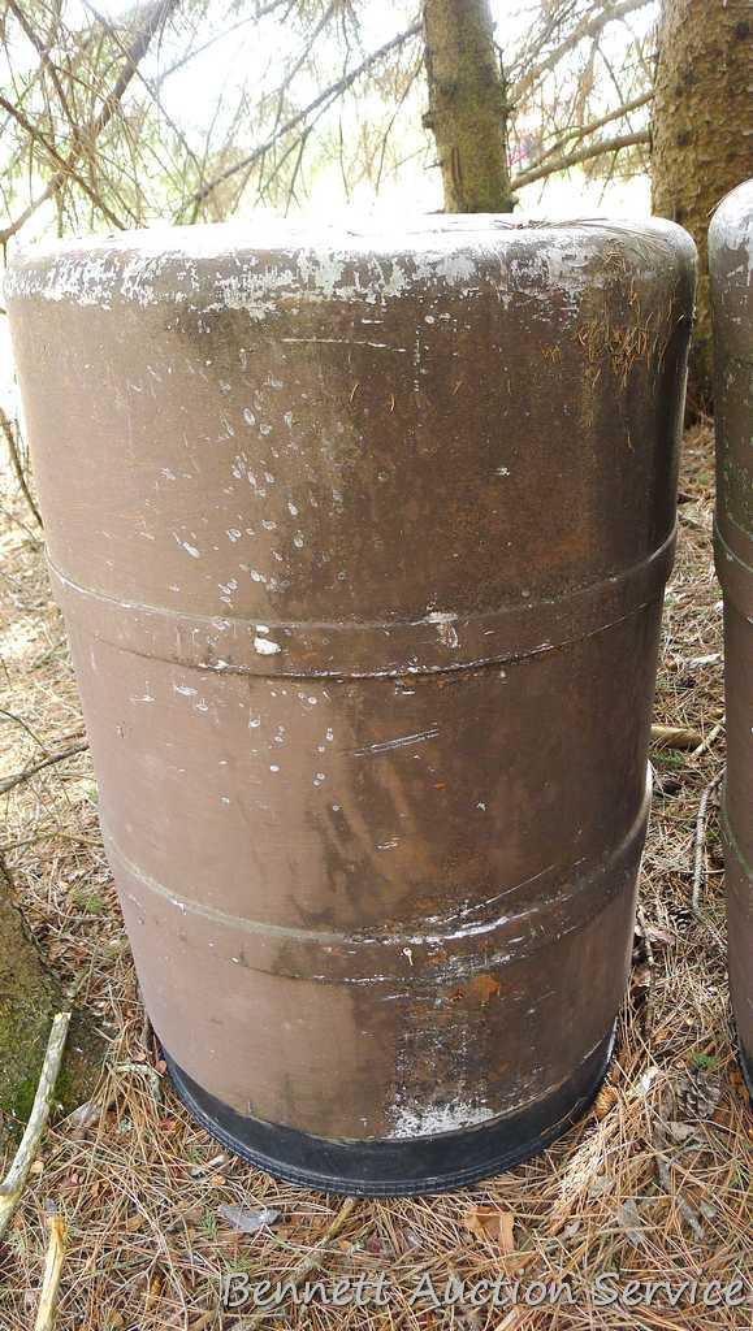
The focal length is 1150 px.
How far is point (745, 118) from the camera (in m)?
1.959
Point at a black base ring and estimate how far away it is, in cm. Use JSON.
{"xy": [397, 1154], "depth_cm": 128.8}
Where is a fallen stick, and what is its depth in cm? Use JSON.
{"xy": [701, 840], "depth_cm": 165.0}
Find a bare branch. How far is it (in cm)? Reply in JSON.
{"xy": [308, 111], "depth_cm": 219.6}
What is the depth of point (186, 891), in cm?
117.0
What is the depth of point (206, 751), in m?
1.080
